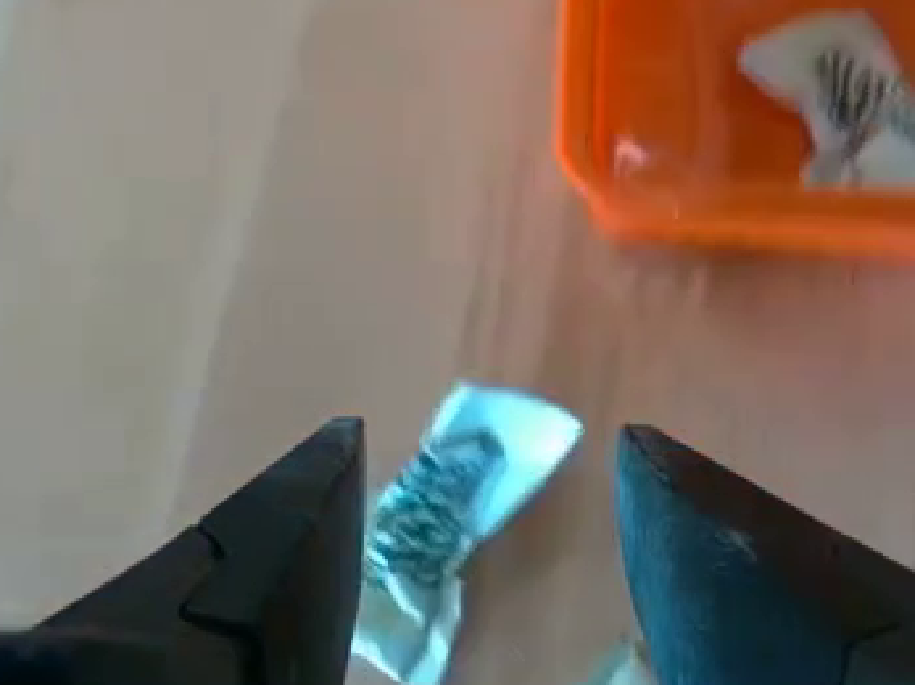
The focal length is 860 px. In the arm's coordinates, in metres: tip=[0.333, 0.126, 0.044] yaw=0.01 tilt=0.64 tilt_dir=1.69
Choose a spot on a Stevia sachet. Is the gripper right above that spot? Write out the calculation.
Stevia sachet: pixel (446, 522)
Where the gripper would land: (504, 496)
Offset right in the image: about -0.010 m
Offset up in the image: about -0.004 m
Image right, in the arm's axes = (cos(yaw), sin(yaw)) = (cos(0.01), sin(0.01)) = (1.000, 0.010)
Image up, in the arm's axes = (-sin(yaw), cos(yaw)) = (-0.010, 1.000)
Move = offset right * image right + offset up * image up = -0.010 * (1.000, 0.010) + (-0.004) * (-0.010, 1.000) = (-0.010, -0.004) m
New position = tip + move = (0.333, 0.126) + (-0.010, -0.004) = (0.323, 0.122) m
Length of the move = sqrt((-0.010)^2 + (-0.004)^2) = 0.011 m
Lined up (within 0.02 m)? 0.011 < 0.02, so yes
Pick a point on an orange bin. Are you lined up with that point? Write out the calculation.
Orange bin: pixel (895, 212)
Where the gripper would land: (504, 496)
Offset right in the image: about 0.057 m
Offset up in the image: about 0.037 m
Image right, in the arm's axes = (cos(yaw), sin(yaw)) = (cos(0.01), sin(0.01)) = (1.000, 0.010)
Image up, in the arm's axes = (-sin(yaw), cos(yaw)) = (-0.010, 1.000)
Move = offset right * image right + offset up * image up = 0.057 * (1.000, 0.010) + 0.037 * (-0.010, 1.000) = (0.057, 0.038) m
New position = tip + move = (0.333, 0.126) + (0.057, 0.038) = (0.390, 0.164) m
Length of the move = sqrt(0.057^2 + 0.038^2) = 0.069 m
Lined up (within 0.02 m)? 0.069 >= 0.02, so no
